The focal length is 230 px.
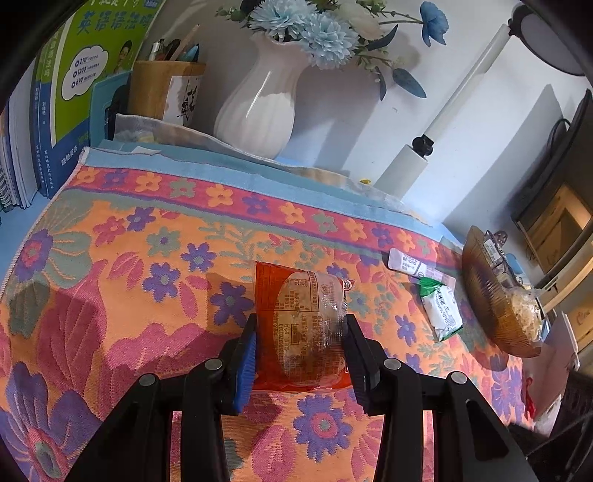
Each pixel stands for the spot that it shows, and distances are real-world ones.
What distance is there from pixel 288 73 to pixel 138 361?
0.912ft

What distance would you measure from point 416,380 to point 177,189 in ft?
0.728

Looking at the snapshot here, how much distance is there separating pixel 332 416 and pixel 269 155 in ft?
0.858

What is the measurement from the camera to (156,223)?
15.4 cm

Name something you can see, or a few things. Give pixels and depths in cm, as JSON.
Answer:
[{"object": "orange-wrapped cake packet", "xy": [301, 326], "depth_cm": 10.6}, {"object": "flowered tabletop", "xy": [155, 259], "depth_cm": 13.6}]

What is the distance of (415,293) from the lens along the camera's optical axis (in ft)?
0.778

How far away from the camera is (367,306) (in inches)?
7.68

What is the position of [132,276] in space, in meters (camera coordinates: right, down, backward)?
(-0.108, 0.010, -0.121)

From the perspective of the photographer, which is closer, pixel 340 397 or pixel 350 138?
pixel 340 397

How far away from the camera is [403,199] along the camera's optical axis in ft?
1.411

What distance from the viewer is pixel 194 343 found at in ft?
0.384

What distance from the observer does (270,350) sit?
0.102 m

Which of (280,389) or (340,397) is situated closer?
(280,389)

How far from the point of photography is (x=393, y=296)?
219 millimetres

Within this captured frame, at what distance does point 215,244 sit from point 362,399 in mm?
145

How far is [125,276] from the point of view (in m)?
0.118

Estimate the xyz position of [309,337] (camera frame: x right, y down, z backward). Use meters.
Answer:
(0.006, 0.036, -0.104)

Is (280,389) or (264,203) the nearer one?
(280,389)
